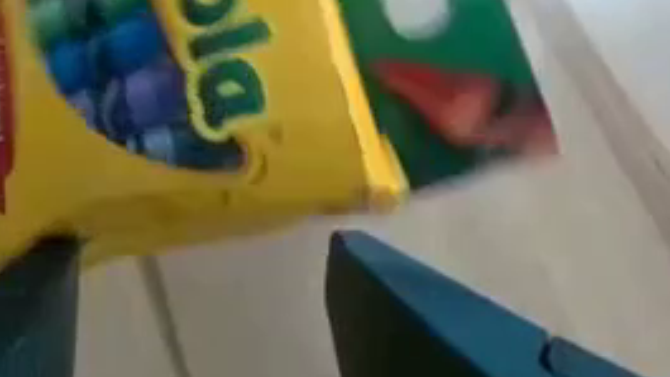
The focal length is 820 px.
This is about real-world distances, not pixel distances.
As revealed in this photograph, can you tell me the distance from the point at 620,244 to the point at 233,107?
138mm

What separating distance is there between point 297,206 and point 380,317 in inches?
0.60

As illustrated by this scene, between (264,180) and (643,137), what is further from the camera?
(643,137)

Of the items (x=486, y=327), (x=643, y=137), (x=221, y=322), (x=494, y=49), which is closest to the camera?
(x=486, y=327)

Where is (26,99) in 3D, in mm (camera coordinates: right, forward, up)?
(-38, 97, 11)

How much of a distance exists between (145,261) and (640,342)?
4.35 inches

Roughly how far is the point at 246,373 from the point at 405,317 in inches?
3.14

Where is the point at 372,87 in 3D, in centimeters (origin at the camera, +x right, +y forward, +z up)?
(0.4, 10.0, 1.2)

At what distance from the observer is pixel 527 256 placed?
19.6 centimetres

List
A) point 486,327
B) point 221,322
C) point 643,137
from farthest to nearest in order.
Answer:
point 643,137 → point 221,322 → point 486,327

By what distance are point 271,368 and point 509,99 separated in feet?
0.264

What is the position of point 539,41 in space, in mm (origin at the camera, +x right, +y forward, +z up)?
(50, 222, 37)

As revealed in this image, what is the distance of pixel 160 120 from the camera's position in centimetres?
9.5

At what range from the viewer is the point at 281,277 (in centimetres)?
17.1

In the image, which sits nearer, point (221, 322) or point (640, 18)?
point (221, 322)

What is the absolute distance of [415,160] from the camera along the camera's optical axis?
0.331ft

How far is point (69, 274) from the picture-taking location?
0.295ft

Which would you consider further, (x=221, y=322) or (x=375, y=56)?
(x=221, y=322)

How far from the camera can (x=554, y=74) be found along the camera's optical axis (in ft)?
0.720

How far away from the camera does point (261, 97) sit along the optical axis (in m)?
0.095

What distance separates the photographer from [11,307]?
0.251 feet

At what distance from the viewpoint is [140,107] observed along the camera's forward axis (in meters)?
0.095
